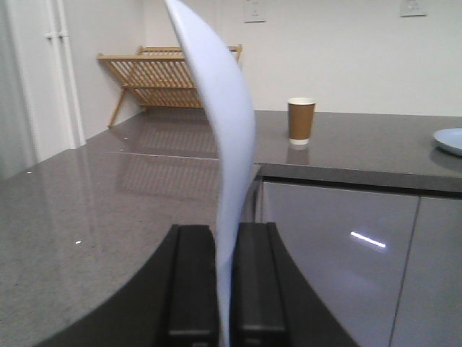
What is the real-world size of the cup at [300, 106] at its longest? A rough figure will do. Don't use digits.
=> Fifteen centimetres.
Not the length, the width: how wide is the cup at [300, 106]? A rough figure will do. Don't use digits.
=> Seven centimetres.
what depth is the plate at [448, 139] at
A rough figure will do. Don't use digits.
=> One hundred six centimetres.
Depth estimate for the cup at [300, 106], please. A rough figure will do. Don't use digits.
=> One hundred five centimetres.
